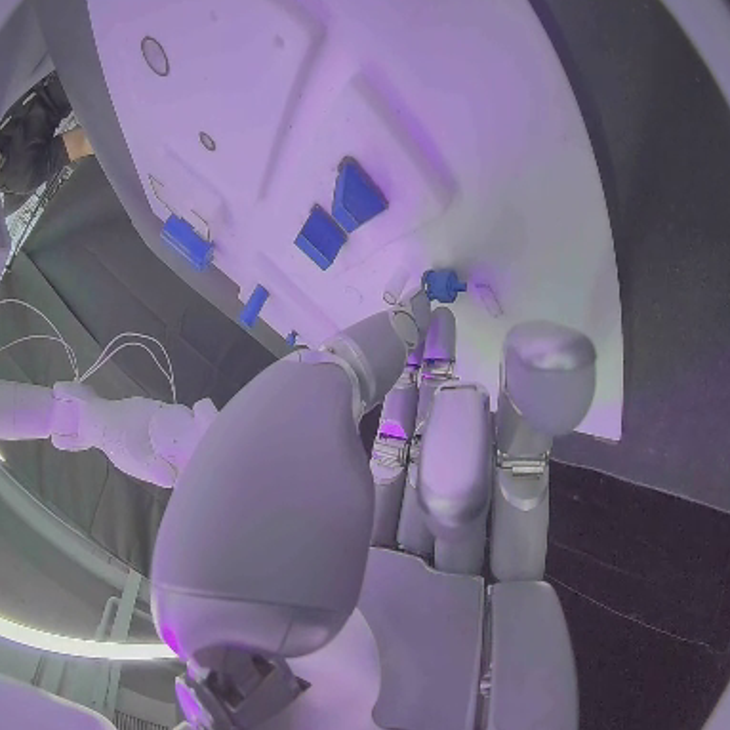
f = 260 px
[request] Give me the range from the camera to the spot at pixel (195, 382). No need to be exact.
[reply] 53 inches
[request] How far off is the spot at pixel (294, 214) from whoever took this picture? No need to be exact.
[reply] 6 inches
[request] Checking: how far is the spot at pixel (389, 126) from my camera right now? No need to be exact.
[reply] 3 inches
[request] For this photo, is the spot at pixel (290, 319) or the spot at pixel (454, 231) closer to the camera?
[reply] the spot at pixel (454, 231)
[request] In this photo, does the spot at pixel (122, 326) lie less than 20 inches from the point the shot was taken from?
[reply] nope
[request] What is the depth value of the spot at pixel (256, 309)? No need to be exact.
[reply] 10 inches
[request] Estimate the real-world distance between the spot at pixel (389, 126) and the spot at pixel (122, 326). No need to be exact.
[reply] 67 inches
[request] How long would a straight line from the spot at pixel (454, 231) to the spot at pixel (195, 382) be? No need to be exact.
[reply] 64 inches
